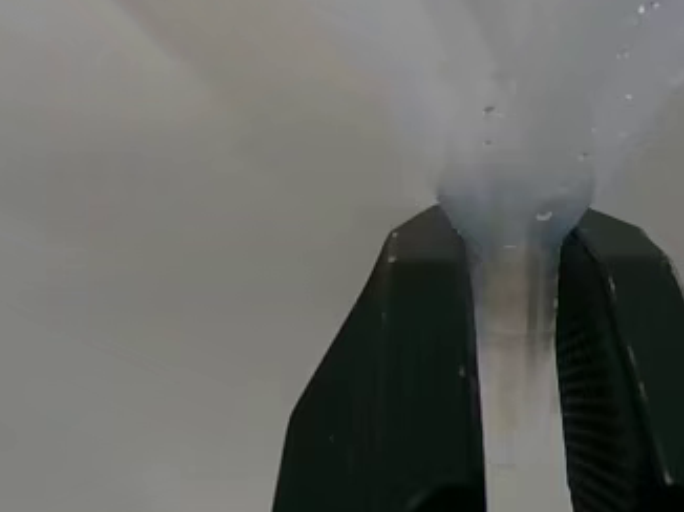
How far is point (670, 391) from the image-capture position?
6.3 centimetres

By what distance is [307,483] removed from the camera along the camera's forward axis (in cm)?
6.4

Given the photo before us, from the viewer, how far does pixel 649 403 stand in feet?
0.205

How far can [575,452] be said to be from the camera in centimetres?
8.1

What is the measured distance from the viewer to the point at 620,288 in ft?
0.235

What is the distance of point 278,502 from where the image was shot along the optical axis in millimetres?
64
